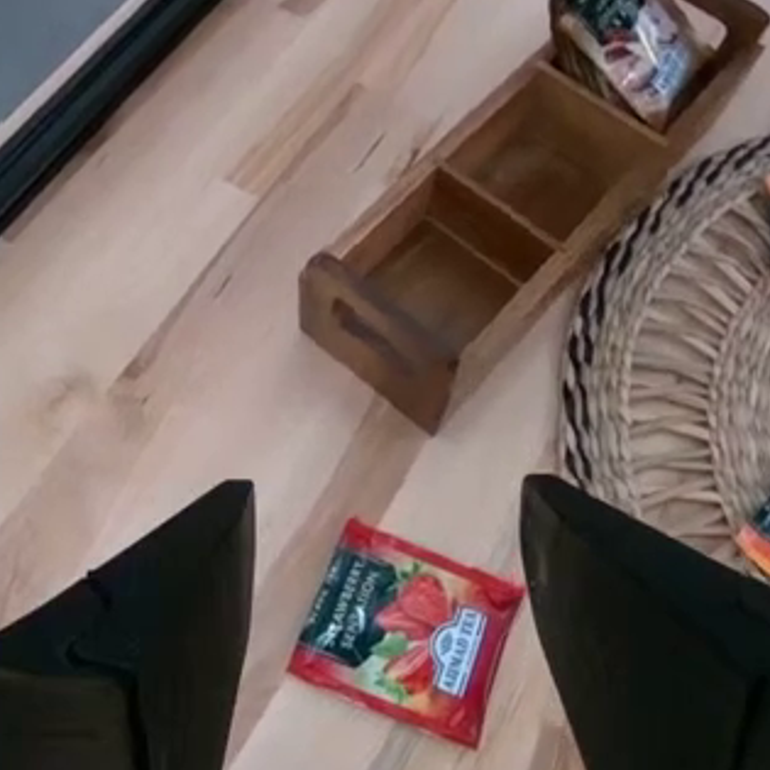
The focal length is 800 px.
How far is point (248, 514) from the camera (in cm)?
10.0
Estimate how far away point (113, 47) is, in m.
0.410
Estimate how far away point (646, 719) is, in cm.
7.3
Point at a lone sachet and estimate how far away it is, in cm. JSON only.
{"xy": [402, 631], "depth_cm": 30.5}
